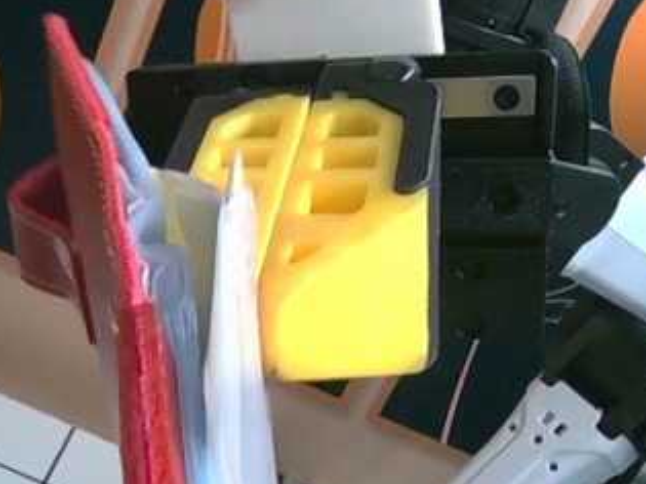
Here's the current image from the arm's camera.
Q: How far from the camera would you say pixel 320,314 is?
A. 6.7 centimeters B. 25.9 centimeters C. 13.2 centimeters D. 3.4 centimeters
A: C
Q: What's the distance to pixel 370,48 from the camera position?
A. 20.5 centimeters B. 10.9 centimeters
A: A
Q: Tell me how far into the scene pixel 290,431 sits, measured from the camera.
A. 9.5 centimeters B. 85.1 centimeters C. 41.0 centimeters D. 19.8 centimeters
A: B
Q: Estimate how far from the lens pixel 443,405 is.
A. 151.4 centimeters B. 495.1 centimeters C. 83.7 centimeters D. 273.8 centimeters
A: C
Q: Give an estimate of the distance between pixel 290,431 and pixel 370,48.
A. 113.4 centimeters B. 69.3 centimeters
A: B
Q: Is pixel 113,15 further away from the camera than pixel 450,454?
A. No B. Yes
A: A
